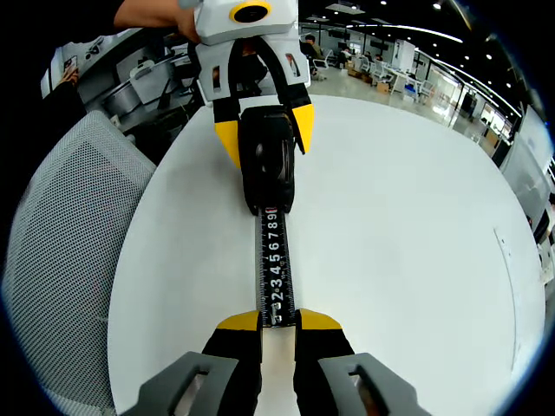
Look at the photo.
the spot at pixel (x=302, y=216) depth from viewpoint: 17.3 centimeters
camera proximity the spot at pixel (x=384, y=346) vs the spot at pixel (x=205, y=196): the spot at pixel (x=384, y=346)
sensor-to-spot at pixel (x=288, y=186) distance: 15.6 centimeters
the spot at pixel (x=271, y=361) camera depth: 10.4 centimeters
